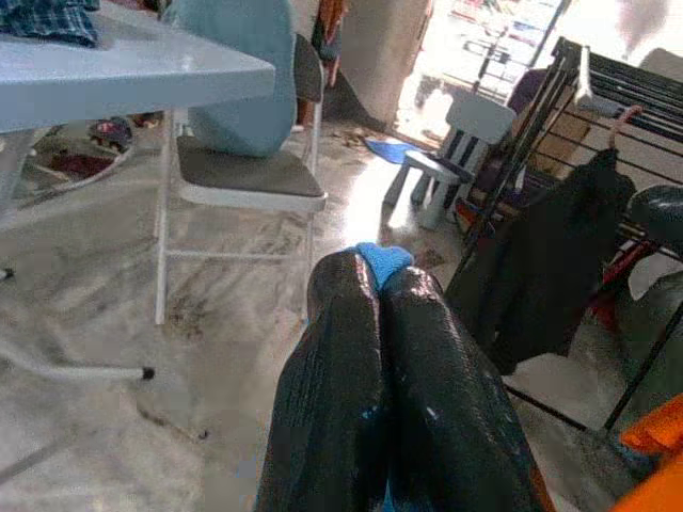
the dark metal clothes rack at (x=565, y=49) range from camera (centimetres):
113.5
pixel (x=140, y=393) depth value (centimetres):
91.8
camera range to pixel (x=195, y=161) (centimetres):
102.6
pixel (x=98, y=411) camera distance (centimetres):
86.0
